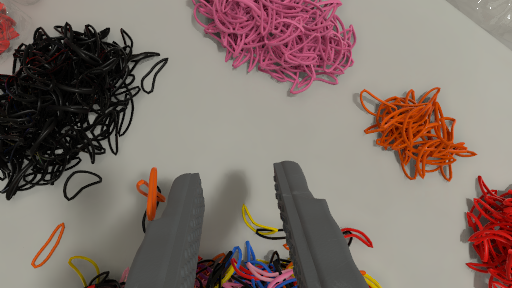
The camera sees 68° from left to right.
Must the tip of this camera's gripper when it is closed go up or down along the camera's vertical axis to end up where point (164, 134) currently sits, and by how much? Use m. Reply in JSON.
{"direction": "up", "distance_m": 0.024}

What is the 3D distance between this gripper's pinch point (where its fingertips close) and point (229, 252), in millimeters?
67

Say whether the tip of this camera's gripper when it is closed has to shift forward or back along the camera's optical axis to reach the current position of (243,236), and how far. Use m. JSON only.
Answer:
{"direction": "forward", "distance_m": 0.057}

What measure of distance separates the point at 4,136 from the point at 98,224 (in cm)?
7.0

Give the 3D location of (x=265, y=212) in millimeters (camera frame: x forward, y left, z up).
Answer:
(227, -6, -41)

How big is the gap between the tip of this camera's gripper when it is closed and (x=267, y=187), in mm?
66

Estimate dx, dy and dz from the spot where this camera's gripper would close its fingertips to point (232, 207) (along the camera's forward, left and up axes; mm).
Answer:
(61, 6, -20)

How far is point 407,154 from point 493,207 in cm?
6.0

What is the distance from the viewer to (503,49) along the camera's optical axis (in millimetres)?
249

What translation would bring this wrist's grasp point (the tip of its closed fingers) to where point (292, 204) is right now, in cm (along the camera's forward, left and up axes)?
(-3.9, -2.0, -0.3)

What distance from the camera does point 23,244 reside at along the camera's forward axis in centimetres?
22.4

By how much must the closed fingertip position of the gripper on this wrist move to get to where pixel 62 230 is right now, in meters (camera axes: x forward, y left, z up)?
(0.057, 0.106, -0.033)

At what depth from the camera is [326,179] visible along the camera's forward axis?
0.759 ft

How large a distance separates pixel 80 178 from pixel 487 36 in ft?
0.906

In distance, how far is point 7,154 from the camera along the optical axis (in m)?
0.224

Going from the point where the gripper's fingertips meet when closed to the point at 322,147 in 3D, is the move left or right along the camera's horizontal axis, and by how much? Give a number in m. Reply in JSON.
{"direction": "right", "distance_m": 0.049}

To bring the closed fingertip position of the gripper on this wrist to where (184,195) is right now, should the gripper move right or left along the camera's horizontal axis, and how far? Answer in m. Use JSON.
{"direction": "left", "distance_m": 0.019}
